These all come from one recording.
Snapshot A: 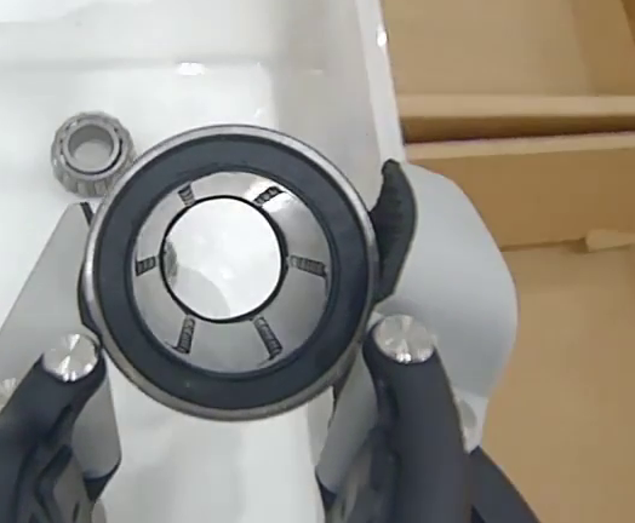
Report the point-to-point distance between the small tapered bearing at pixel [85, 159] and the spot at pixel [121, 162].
1.9 cm
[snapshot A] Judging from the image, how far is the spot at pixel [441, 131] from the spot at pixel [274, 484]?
16.1 cm
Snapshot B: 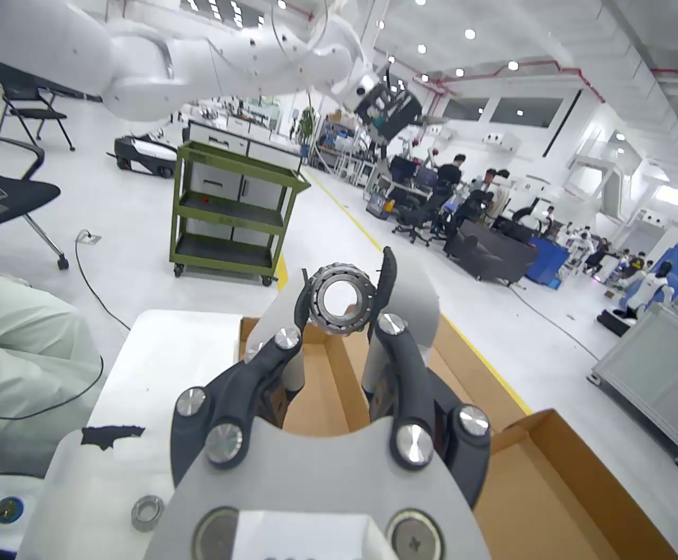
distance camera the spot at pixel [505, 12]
316.6 cm
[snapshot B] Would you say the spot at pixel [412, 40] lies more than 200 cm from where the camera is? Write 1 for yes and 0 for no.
1
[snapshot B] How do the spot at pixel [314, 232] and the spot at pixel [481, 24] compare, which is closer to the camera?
the spot at pixel [314, 232]
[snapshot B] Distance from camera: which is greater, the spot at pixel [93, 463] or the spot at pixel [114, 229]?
the spot at pixel [114, 229]
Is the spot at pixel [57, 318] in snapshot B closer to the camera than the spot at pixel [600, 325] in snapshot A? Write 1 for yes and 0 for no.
0
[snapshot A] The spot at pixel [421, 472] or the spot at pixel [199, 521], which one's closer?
the spot at pixel [421, 472]
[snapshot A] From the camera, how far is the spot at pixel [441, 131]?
22.9 cm
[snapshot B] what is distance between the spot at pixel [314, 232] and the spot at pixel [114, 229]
170.1 cm
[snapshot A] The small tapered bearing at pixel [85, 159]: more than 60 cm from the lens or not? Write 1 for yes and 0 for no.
0
